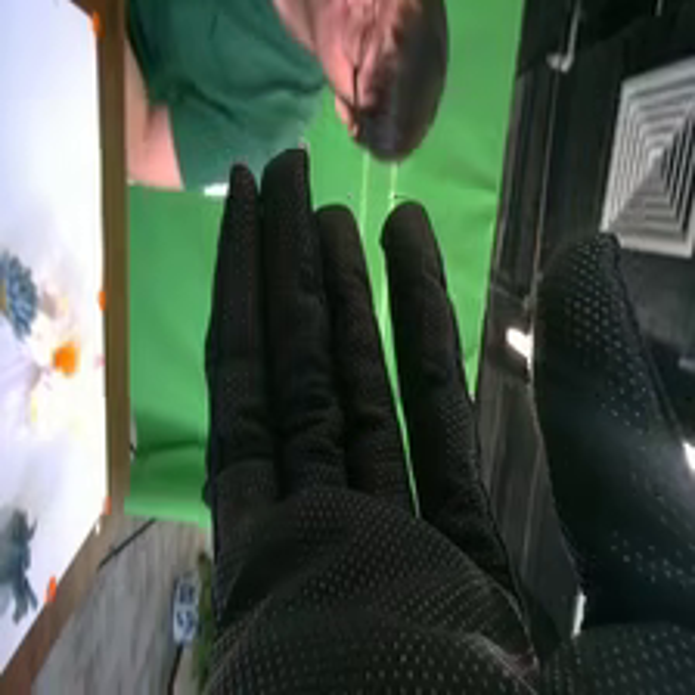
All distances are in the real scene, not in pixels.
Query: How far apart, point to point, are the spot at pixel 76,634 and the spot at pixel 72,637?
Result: 2 cm
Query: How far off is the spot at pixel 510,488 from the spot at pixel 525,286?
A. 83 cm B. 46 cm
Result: A.
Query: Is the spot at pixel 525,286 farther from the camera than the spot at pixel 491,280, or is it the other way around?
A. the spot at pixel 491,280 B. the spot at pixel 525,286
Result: A.
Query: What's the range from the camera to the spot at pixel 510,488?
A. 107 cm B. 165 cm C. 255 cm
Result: C.
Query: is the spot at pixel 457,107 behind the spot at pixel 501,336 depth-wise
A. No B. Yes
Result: A.
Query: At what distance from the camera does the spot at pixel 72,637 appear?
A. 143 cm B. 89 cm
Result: A.
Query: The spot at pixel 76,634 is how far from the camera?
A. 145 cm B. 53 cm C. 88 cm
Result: A.
